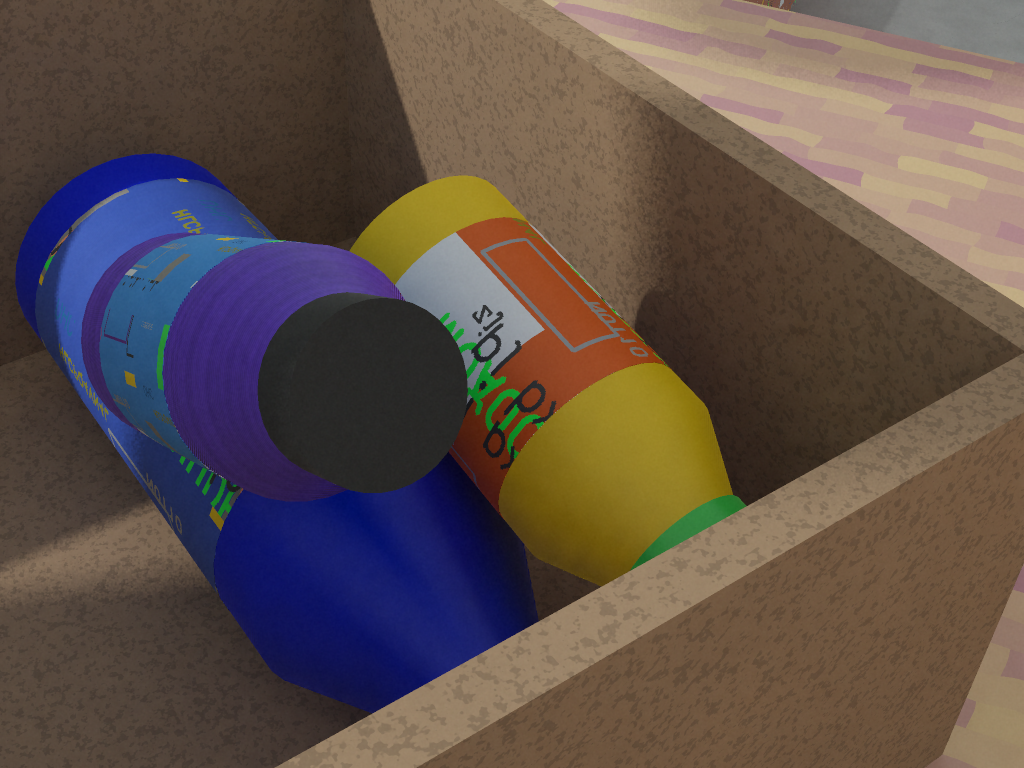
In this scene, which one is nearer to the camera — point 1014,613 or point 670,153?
point 670,153

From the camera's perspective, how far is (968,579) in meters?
0.25

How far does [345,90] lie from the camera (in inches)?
16.49

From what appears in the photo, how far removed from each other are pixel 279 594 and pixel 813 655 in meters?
0.11

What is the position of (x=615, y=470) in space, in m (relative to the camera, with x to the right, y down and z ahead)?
(0.019, 0.016, 0.248)

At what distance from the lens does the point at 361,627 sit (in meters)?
0.27

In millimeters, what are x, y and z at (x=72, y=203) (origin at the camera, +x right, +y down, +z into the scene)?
(-116, -48, 354)

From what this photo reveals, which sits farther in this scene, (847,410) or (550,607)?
(550,607)

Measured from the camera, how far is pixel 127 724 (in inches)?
12.15

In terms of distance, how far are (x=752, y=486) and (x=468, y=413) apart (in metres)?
0.09

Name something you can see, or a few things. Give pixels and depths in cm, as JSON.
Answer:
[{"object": "bottle", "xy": [553, 387], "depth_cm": 25.5}]

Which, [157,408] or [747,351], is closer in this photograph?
[157,408]

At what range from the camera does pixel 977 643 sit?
28.0 centimetres

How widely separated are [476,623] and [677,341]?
0.298ft

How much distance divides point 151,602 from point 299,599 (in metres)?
0.08

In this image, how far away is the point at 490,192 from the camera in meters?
0.29

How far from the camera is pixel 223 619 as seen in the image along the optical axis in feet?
1.09

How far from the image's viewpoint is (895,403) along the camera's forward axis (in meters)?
0.27
